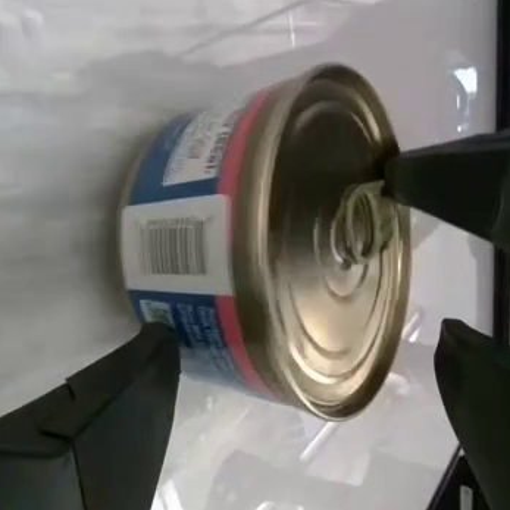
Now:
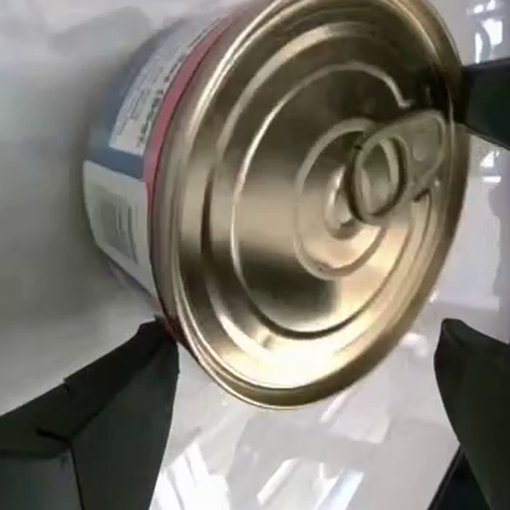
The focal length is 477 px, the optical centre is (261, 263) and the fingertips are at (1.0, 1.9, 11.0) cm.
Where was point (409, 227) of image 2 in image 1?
[380, 272]
